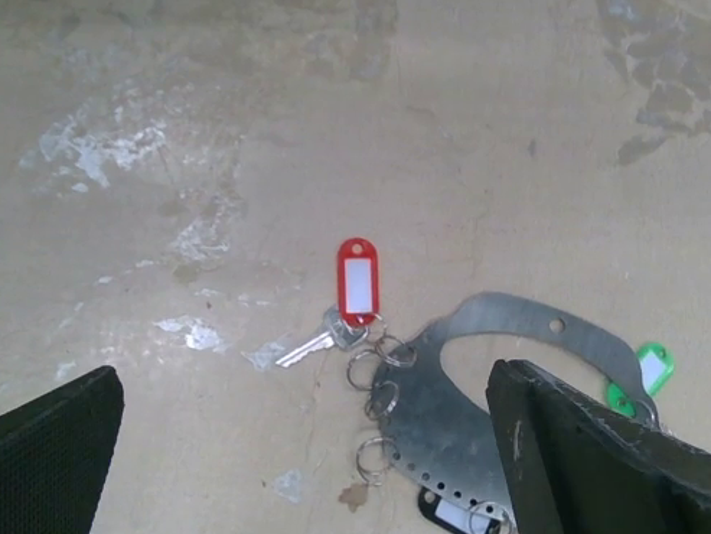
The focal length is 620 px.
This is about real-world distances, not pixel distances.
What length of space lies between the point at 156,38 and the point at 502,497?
0.318m

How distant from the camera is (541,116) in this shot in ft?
1.200

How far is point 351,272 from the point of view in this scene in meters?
0.342

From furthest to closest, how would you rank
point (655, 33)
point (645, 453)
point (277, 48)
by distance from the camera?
point (655, 33) > point (277, 48) > point (645, 453)

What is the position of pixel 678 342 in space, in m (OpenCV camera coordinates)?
(0.187, 0.044, 0.358)

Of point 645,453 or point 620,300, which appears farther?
point 620,300

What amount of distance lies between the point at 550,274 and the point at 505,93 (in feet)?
0.360

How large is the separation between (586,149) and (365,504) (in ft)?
0.782

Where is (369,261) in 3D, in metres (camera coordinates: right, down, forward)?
(0.008, -0.003, 0.344)

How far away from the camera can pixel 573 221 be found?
1.182 feet

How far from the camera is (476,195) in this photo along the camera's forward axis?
356mm

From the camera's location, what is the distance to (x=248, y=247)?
0.340m

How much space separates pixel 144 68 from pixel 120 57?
15 millimetres

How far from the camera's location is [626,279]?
35.9cm

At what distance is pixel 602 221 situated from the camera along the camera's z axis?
0.362 metres

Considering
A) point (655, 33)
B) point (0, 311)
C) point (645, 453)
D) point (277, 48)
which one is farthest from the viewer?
point (655, 33)

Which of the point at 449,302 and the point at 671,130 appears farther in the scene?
the point at 671,130

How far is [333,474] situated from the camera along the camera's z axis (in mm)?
331

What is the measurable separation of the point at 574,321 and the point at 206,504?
0.224 metres

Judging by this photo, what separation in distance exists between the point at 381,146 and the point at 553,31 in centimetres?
12.9

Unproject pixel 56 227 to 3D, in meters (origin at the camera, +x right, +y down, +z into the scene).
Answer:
(-0.161, -0.021, 0.331)

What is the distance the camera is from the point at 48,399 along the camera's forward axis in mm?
110

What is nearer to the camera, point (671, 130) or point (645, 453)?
point (645, 453)
